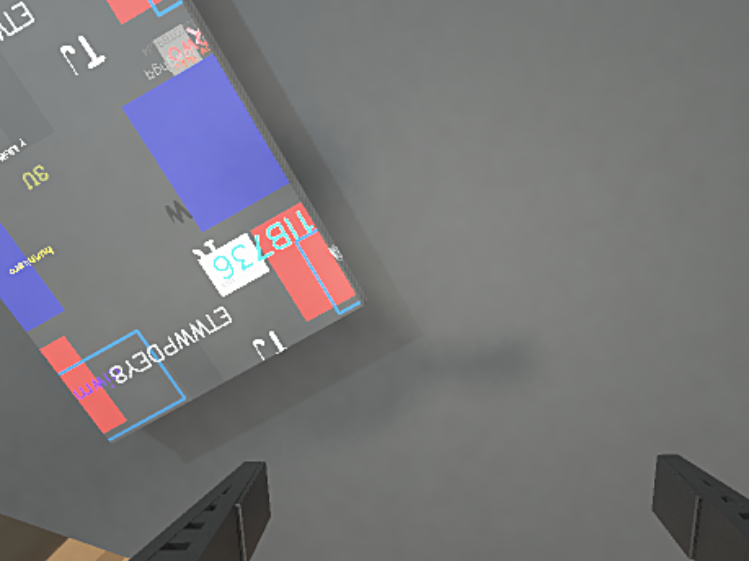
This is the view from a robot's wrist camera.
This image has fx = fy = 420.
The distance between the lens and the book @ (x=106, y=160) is 17cm.
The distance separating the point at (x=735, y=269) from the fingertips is 19cm.
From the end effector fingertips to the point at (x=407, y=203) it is 13cm.
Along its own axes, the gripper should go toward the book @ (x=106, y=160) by 14cm to the left and 9cm up.
